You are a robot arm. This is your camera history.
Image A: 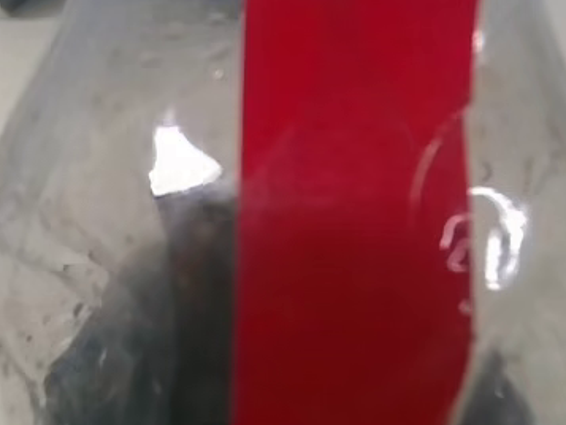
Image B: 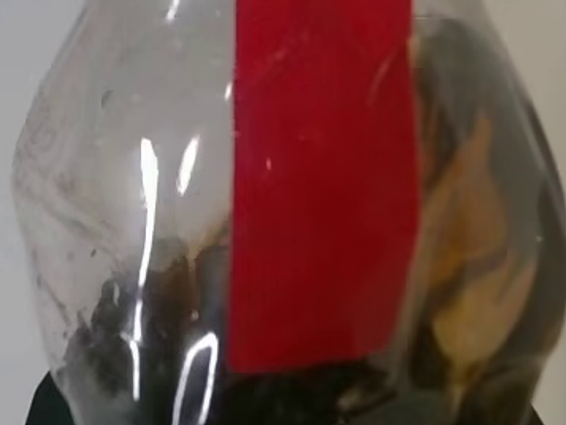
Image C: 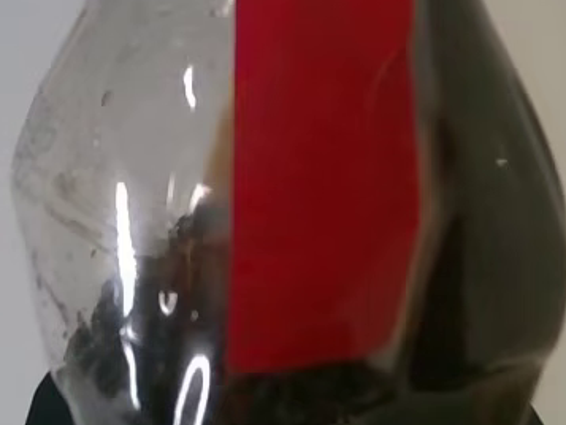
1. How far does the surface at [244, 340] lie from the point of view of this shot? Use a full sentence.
In camera coordinates, the surface at [244, 340] has a depth of 7.2 centimeters.
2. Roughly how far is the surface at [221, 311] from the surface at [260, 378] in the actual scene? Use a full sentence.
The estimated distance from the surface at [260, 378] to the surface at [221, 311] is 1.4 centimeters.
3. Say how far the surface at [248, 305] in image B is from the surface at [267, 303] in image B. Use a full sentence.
The distance of the surface at [248, 305] in image B from the surface at [267, 303] in image B is about 0.4 centimeters.
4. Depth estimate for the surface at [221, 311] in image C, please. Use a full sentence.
The distance from the camera to the surface at [221, 311] in image C is 7.7 centimeters.
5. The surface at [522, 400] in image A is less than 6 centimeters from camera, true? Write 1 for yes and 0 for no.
0
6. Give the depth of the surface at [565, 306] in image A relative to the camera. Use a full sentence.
The range from the camera to the surface at [565, 306] in image A is 16.0 centimeters.
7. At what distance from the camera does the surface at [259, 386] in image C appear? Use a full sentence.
The distance from the camera to the surface at [259, 386] in image C is 6.4 centimeters.
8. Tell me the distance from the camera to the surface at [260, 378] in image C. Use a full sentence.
The camera sees the surface at [260, 378] in image C at a depth of 6.5 centimeters.
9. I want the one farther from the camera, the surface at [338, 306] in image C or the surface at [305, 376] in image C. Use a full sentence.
Comparing the surface at [338, 306] in image C with the surface at [305, 376] in image C, the object at greater depth is the surface at [338, 306] in image C.
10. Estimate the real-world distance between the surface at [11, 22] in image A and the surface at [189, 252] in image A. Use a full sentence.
The surface at [189, 252] in image A lies at a distance from the surface at [11, 22] in image A of about 28.4 centimeters.
